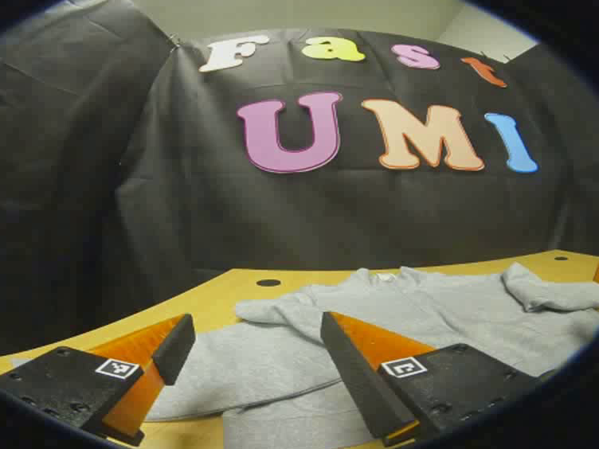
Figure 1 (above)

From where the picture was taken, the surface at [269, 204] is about 77.1 cm away.
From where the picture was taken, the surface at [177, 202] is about 76.8 cm away.
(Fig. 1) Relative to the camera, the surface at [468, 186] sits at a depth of 69.1 cm.
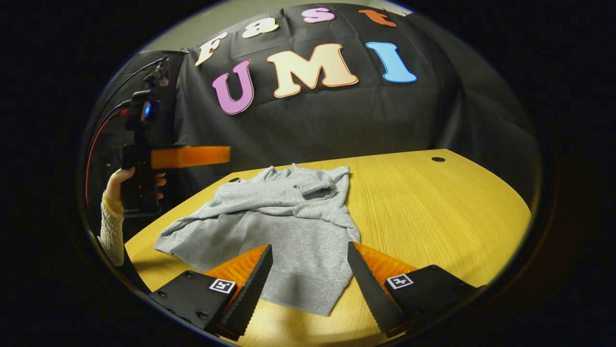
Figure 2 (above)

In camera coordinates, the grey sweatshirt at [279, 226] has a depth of 29.1 cm.
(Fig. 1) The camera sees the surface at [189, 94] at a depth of 78.1 cm.
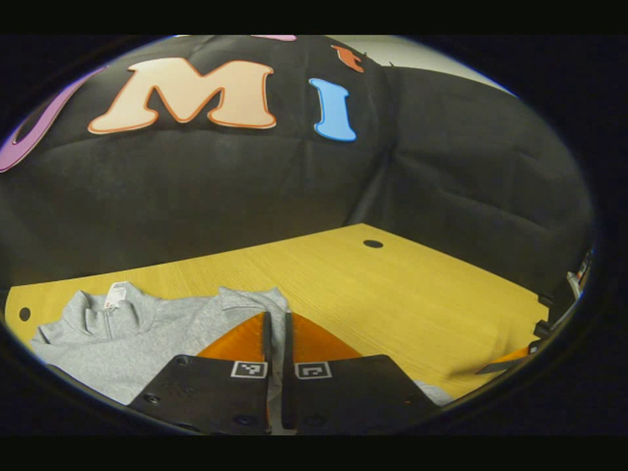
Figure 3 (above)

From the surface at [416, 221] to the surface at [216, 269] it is 75.3 cm.
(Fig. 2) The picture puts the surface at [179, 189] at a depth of 77.9 cm.
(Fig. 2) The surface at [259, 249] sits 12.9 cm from the camera.
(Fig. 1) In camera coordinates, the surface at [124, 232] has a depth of 67.5 cm.
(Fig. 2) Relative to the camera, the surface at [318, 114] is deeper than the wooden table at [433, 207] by 40.1 cm.
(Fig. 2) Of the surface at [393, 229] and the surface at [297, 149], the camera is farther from the surface at [297, 149].
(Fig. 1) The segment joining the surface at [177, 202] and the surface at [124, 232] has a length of 21.3 cm.
